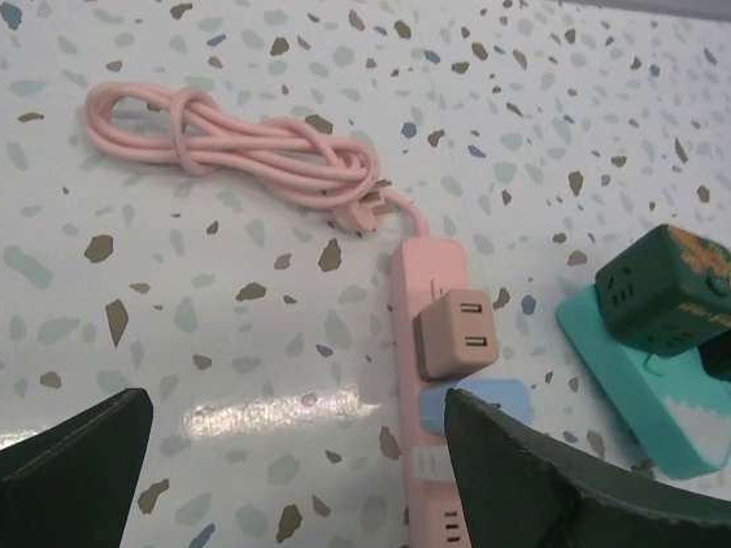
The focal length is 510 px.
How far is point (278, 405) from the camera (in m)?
0.293
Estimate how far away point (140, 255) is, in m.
0.298
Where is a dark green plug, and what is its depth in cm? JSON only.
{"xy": [662, 291], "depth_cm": 28.7}
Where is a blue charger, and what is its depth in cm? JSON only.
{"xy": [507, 395], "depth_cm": 25.3}
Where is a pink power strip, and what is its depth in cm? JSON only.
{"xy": [426, 265], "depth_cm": 31.7}
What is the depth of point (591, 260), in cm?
39.2
